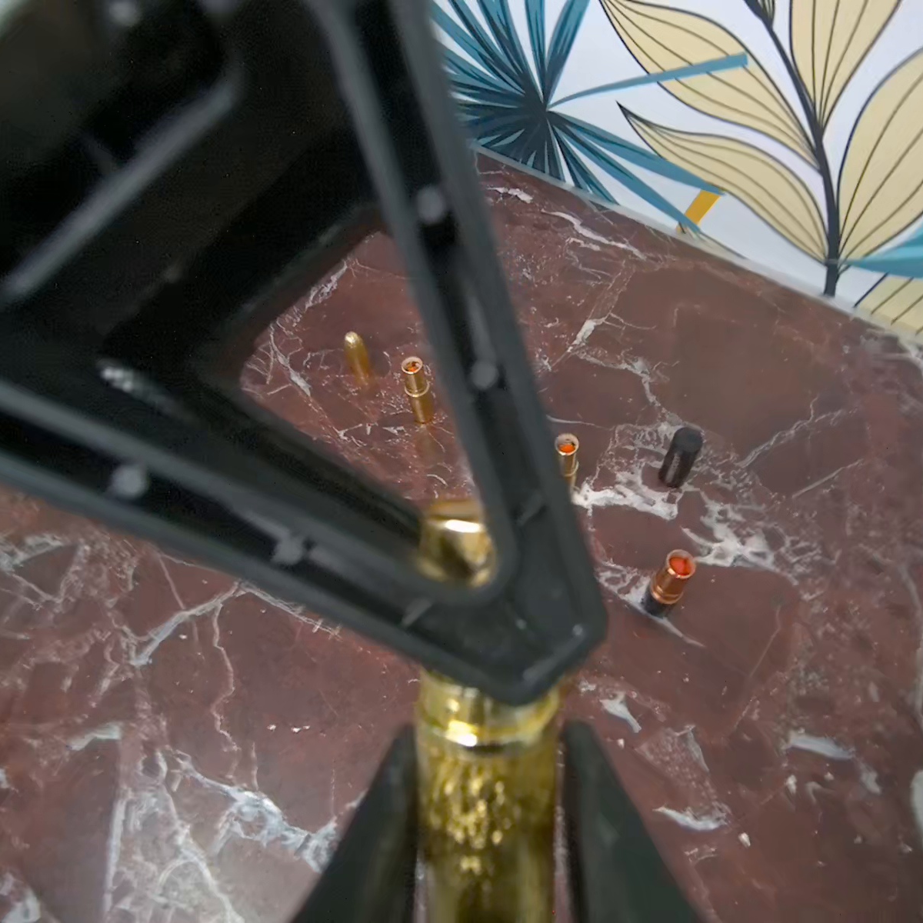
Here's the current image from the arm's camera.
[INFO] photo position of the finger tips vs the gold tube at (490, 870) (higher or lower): higher
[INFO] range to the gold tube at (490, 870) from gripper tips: 24 mm
